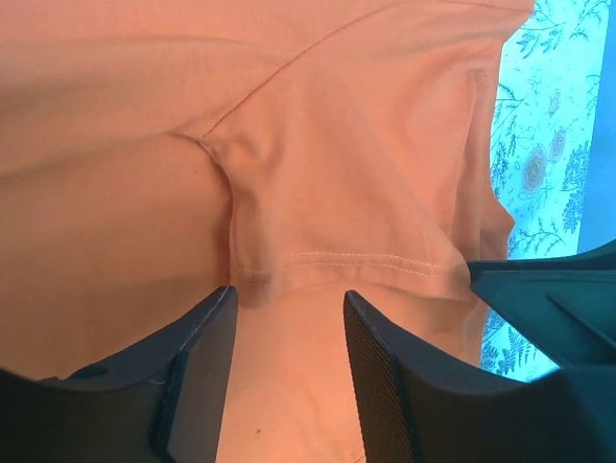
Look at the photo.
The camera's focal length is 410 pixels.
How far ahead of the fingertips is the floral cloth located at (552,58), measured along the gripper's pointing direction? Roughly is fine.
22 centimetres
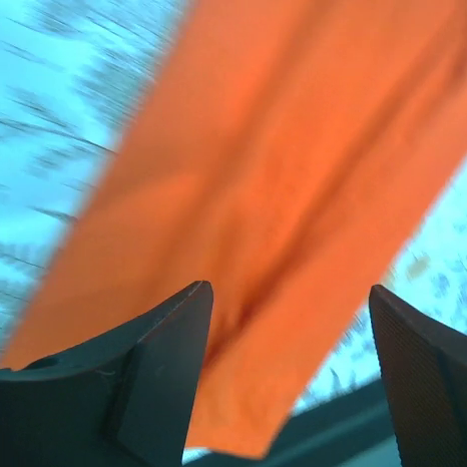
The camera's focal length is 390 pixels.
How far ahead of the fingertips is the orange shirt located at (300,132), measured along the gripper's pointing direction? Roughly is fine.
11 centimetres
